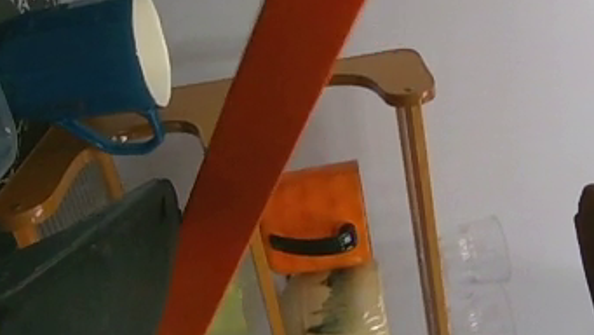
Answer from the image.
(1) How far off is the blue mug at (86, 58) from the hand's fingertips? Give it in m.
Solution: About 0.348m.
